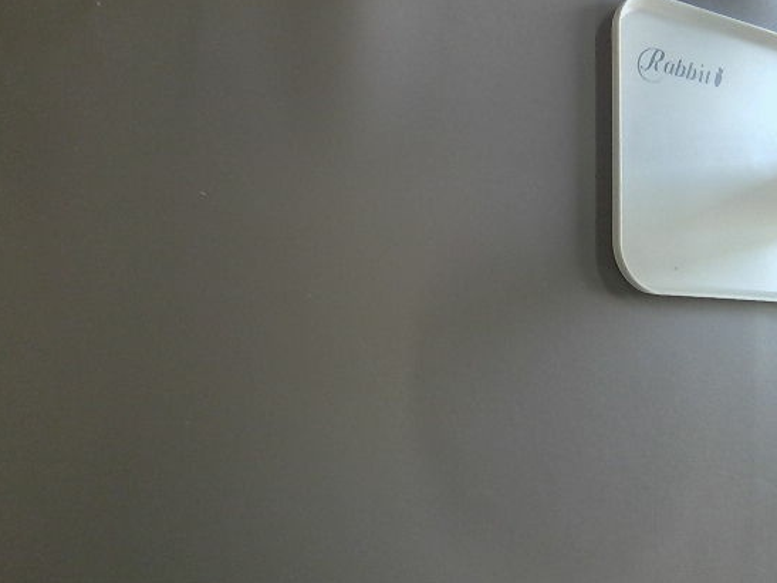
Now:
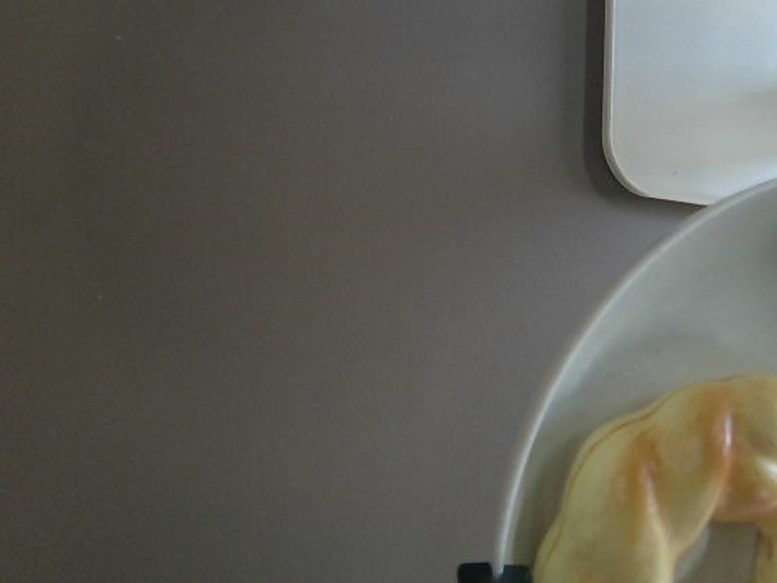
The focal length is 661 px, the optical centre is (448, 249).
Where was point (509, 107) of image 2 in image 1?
[533, 222]
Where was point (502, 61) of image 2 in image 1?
[526, 183]
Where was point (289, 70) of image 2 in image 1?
[349, 207]
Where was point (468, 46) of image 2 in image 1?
[497, 172]
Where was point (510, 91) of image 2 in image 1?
[534, 208]
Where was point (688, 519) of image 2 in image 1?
out of view
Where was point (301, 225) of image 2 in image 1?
[363, 341]
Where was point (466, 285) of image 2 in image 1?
[502, 382]
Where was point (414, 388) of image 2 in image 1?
[460, 478]
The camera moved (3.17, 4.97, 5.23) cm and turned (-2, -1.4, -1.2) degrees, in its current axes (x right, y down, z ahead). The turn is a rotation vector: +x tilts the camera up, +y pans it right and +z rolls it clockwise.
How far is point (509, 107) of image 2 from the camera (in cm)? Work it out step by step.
Same point in image 1: (533, 222)
Lens distortion: small
Without the rotation = (533, 222) rotated by (2, 1.4, 1.2) degrees = (550, 201)
Parallax in y = 201 - 107 = 94 px
Pixels from centre = 201 - 249 = -48 px
Depth = (focal length * move down - pixels from centre * move ahead) / parallax = (661 * 4.97 - (-48) * 5.23) / 94 = (3285.17 - (-251.04)) / 94 = 3536.21 / 94 = 37.6 cm
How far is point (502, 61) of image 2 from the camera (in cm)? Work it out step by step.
Same point in image 1: (526, 183)
Lens distortion: small
Without the rotation = (526, 183) rotated by (2, 1.4, 1.2) degrees = (544, 161)
Parallax in y = 161 - 61 = 100 px
Pixels from centre = 161 - 249 = -88 px
Depth = (focal length * move down - pixels from centre * move ahead) / parallax = (661 * 4.97 - (-88) * 5.23) / 100 = (3285.17 - (-460.24)) / 100 = 3745.41 / 100 = 37.5 cm
